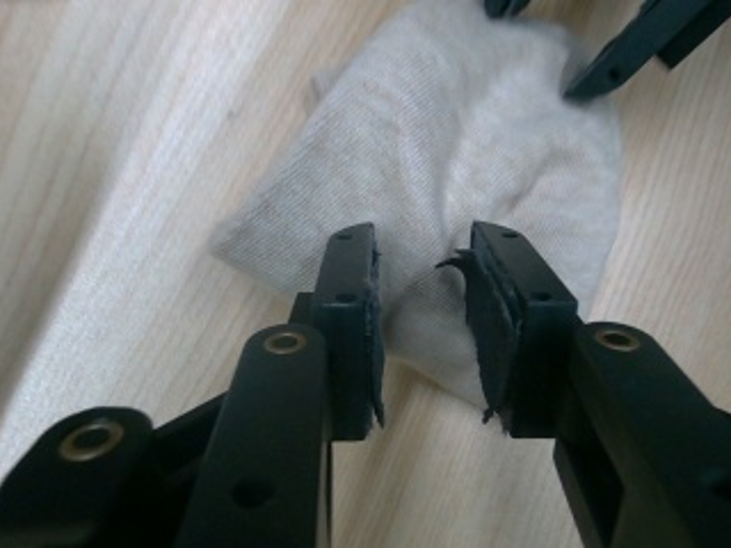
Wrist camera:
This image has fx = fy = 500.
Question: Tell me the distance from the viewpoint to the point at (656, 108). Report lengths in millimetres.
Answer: The depth is 137 mm.

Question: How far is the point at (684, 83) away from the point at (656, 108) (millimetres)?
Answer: roughly 12 mm

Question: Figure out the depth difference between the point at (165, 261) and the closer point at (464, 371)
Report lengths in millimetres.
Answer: 22 mm more distance.

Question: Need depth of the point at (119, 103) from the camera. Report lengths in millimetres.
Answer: About 127 mm.

